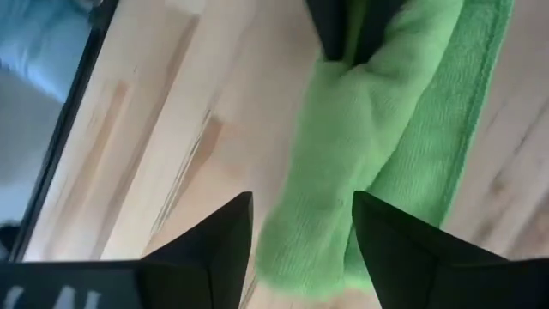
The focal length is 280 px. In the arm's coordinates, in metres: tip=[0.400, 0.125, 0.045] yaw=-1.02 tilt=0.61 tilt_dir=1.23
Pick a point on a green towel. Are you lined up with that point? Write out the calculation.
Green towel: at (391, 110)
Going straight down, the gripper lands at: (315, 200)
Offset right in the image: about 0.034 m
Offset up in the image: about 0.041 m
Image right, in the arm's axes = (cos(yaw), sin(yaw)) = (cos(-1.02), sin(-1.02)) = (0.523, -0.852)
Image up, in the arm's axes = (-sin(yaw), cos(yaw)) = (0.852, 0.523)
Move = offset right * image right + offset up * image up = 0.034 * (0.523, -0.852) + 0.041 * (0.852, 0.523) = (0.053, -0.008) m
Target = tip + move = (0.400, 0.125) + (0.053, -0.008) = (0.453, 0.117) m
Length of the move = sqrt(0.053^2 + (-0.008)^2) = 0.054 m
Lined up (within 0.02 m)? 0.054 >= 0.02, so no
